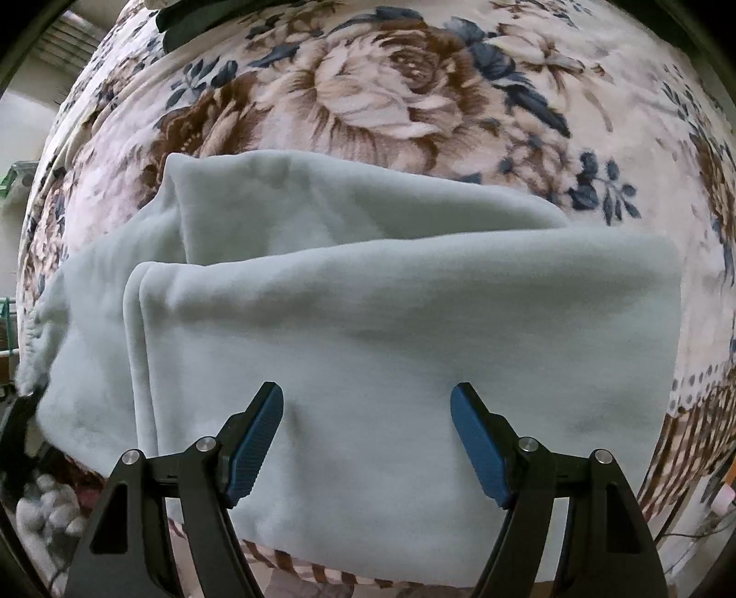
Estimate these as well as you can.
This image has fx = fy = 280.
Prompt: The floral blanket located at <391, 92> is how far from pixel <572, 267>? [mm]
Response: 180

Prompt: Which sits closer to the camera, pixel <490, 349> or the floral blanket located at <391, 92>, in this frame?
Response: pixel <490, 349>

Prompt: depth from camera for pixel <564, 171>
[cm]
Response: 14.4

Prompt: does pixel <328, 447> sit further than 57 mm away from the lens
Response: Yes.

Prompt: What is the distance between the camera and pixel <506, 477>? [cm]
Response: 6.3

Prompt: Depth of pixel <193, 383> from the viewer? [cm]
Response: 13.4

